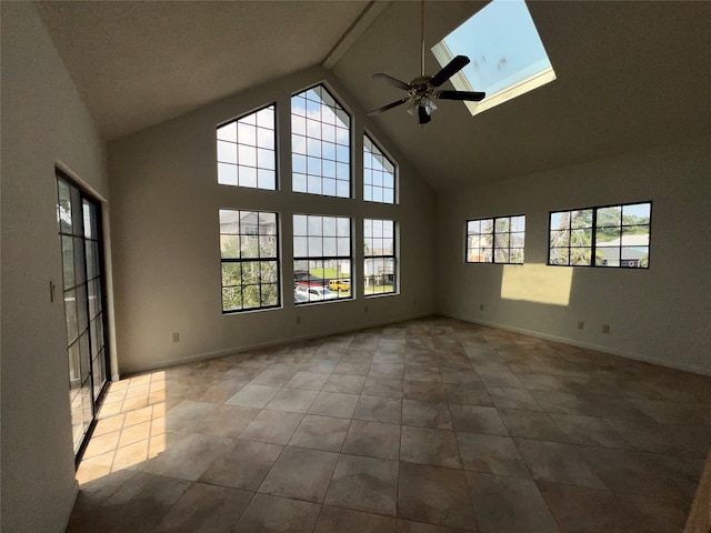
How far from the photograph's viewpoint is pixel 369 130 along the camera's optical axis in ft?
18.8

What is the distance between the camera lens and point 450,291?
6633mm

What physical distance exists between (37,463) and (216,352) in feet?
9.58

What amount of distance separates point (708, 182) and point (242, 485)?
5626 millimetres

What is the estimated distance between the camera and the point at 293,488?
1.92 meters

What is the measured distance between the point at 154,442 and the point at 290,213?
3364mm

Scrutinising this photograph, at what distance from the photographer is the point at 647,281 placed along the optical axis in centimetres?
398

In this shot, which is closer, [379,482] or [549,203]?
[379,482]

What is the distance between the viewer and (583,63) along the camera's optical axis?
3.20 m

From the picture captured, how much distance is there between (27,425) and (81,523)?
32.4 inches

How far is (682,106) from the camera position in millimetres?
3244

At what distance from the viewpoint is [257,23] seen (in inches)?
112

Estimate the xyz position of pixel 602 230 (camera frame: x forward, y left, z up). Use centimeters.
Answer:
(441, -365, 53)

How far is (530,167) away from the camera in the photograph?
5.00 metres

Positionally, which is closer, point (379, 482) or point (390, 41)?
point (379, 482)

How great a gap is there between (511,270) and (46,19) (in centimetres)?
617

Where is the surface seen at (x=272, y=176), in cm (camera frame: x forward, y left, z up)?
(473, 131, 144)

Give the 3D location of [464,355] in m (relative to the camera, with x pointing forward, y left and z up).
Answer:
(4.29, -1.57, -1.28)

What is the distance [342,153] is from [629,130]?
4.08 m

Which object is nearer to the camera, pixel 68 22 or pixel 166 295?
pixel 68 22

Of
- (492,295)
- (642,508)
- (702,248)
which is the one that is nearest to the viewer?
(642,508)

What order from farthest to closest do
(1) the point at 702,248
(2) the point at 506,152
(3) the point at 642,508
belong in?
(2) the point at 506,152
(1) the point at 702,248
(3) the point at 642,508

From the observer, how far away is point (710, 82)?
9.56ft
